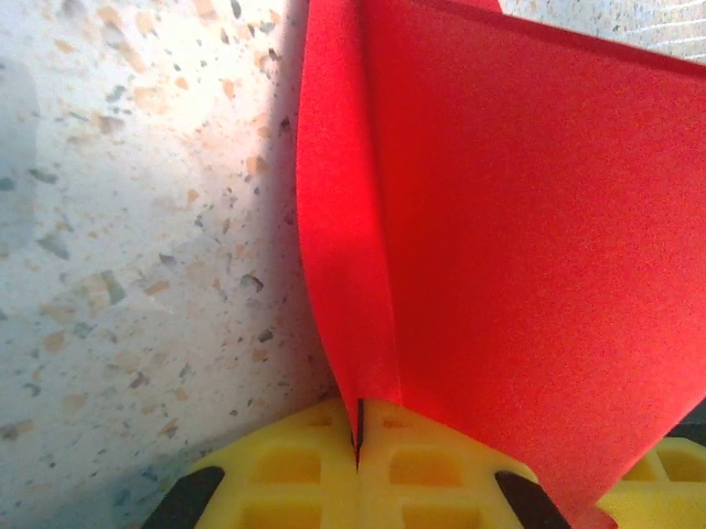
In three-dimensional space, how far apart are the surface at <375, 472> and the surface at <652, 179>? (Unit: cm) 6.1
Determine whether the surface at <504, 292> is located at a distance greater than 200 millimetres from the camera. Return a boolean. False
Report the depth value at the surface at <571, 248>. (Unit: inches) 2.9
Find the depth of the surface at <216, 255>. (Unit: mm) 68
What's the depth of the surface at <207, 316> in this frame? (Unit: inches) 2.7
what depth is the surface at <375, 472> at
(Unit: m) 0.063
